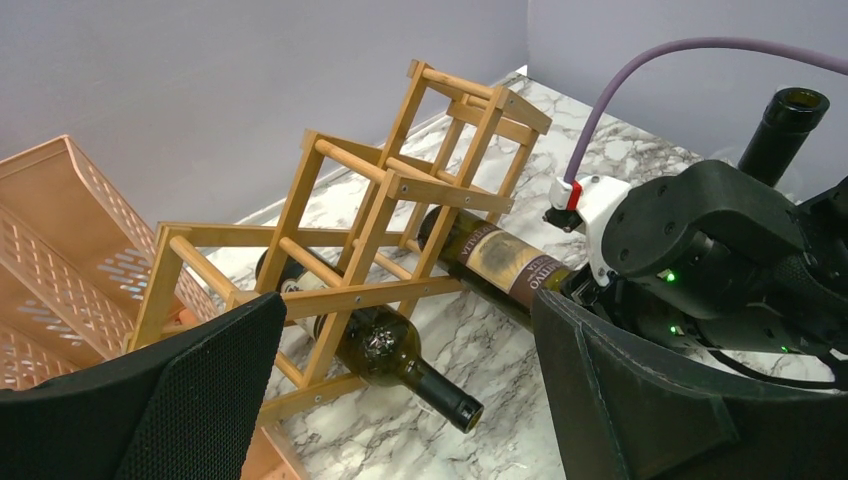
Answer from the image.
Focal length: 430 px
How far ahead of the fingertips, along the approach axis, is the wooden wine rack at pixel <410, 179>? For the fingertips to be even with the wooden wine rack at pixel <410, 179>, the arm must advance 18.7 cm.
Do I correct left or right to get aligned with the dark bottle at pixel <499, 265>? To bring the tool in line with the dark bottle at pixel <499, 265>, nudge it right.
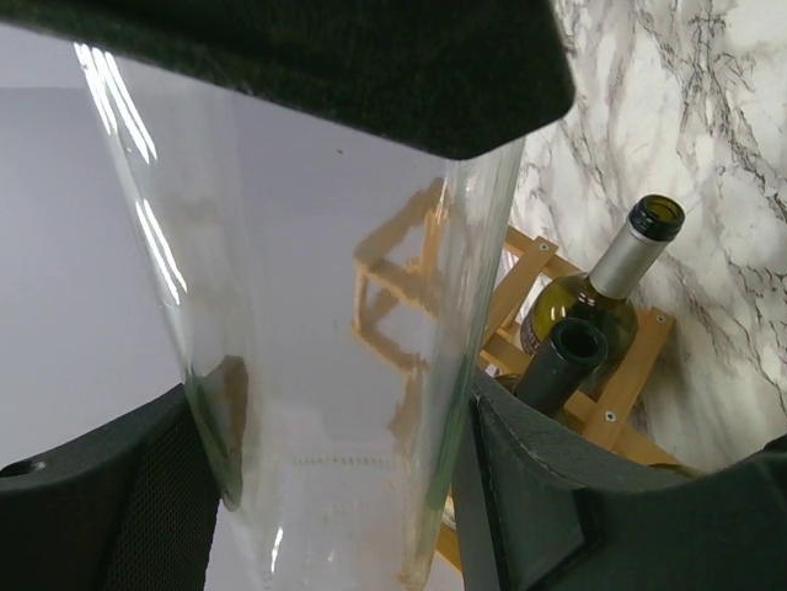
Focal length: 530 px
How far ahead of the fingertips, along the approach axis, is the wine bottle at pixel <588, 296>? For the fingertips to be even with the wine bottle at pixel <588, 296>, the arm must advance 15.7 cm.
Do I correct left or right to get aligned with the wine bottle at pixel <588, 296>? To bring the tool in line with the wine bottle at pixel <588, 296>, nudge it right.
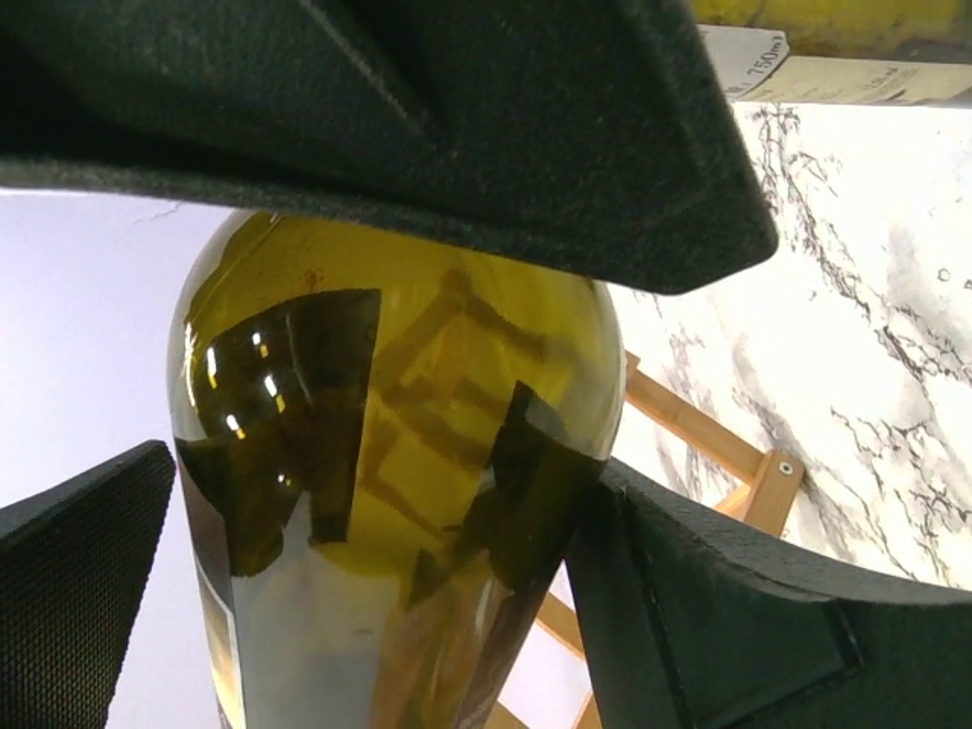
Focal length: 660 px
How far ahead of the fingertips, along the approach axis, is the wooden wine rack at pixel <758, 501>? For the fingertips to be even with the wooden wine rack at pixel <758, 501>, the arm must advance 8.8 cm.
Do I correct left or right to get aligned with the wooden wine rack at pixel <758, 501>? To bring the tool in line with the wooden wine rack at pixel <758, 501>, nudge it right.
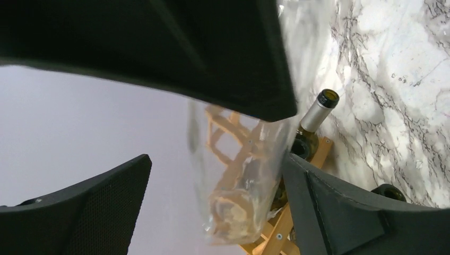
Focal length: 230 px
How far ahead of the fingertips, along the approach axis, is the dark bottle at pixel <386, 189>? For the fingertips to be even with the dark bottle at pixel <386, 189>, the arm must advance 2.1 cm.
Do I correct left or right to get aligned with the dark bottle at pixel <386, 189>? To bring the tool in line with the dark bottle at pixel <386, 189>, nudge it right.
